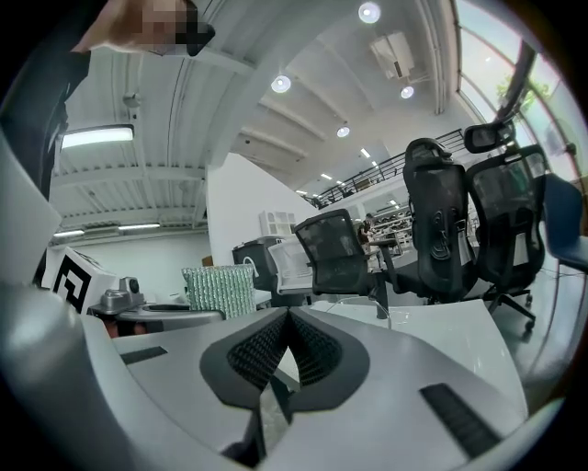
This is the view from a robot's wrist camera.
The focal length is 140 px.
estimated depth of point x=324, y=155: 18.7 ft
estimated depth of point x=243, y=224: 8.4 ft
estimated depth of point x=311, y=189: 22.6 ft
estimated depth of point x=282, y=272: 4.9 ft
